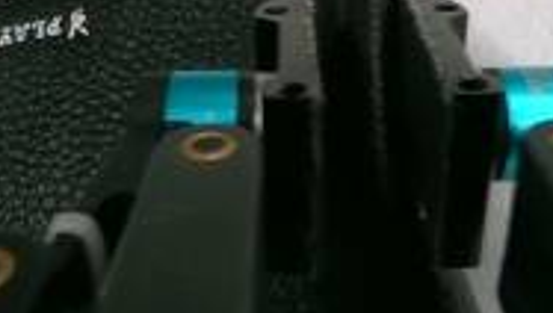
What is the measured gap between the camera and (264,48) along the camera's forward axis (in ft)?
0.321

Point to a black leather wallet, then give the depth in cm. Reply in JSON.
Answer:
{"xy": [45, 113], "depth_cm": 12.5}

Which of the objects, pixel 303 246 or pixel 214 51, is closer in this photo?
pixel 303 246

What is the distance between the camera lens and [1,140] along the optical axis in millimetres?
127

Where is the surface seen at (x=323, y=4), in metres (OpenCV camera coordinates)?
(0.008, -0.027, 0.110)

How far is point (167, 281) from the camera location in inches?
2.17

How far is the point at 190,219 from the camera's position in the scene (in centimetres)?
6.2

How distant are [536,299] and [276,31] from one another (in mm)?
50

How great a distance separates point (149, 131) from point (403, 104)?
0.038 metres

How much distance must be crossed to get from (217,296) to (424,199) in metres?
0.045

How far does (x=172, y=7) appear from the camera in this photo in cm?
12.4

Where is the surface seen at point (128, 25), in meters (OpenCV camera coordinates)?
(-0.029, -0.026, 0.126)

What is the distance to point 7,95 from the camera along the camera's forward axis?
0.131 metres

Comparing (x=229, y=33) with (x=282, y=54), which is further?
(x=229, y=33)

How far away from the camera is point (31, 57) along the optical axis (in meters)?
0.132

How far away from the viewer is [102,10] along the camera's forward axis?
0.427ft

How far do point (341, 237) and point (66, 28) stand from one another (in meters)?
0.074
